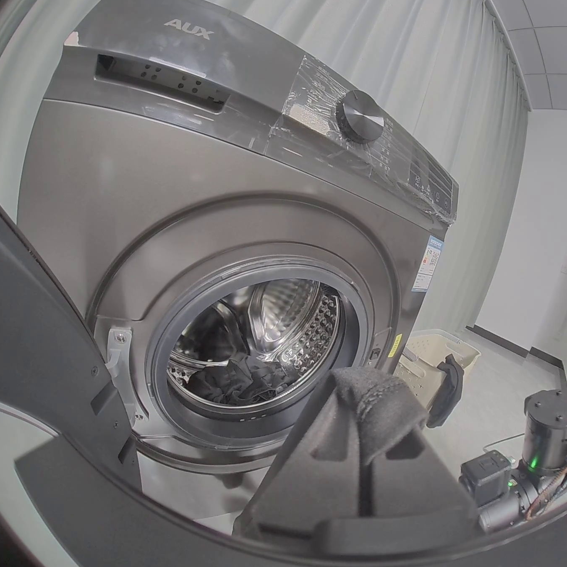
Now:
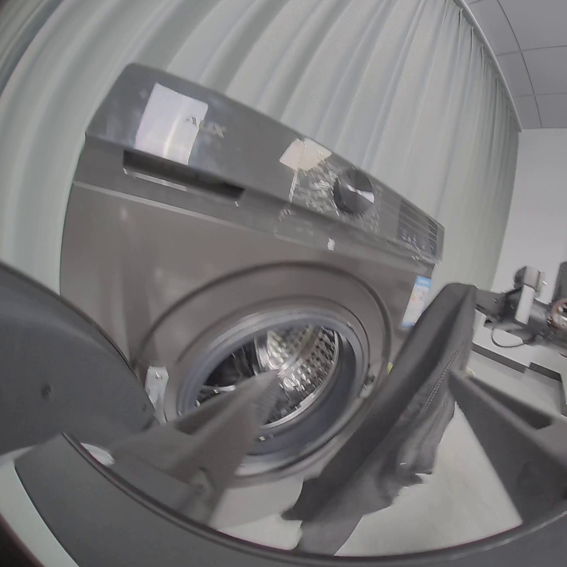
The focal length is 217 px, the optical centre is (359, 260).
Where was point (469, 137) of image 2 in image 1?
[478, 110]
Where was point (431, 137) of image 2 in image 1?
[440, 105]
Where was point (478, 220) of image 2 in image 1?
[485, 197]
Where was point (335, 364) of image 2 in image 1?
[336, 336]
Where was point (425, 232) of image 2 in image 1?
[439, 184]
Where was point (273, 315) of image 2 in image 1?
[263, 263]
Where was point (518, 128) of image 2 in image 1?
[528, 107]
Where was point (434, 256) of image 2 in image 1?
[448, 214]
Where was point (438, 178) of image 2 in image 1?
[447, 149]
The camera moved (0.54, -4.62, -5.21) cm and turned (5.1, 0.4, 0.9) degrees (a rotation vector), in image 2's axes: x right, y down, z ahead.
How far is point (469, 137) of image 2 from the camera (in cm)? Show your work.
In image 1: (478, 110)
Lens distortion: too large to triangulate
Estimated depth: about 129.9 cm
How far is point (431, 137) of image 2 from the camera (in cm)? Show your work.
In image 1: (440, 105)
Lens distortion: too large to triangulate
Estimated depth: about 103.4 cm
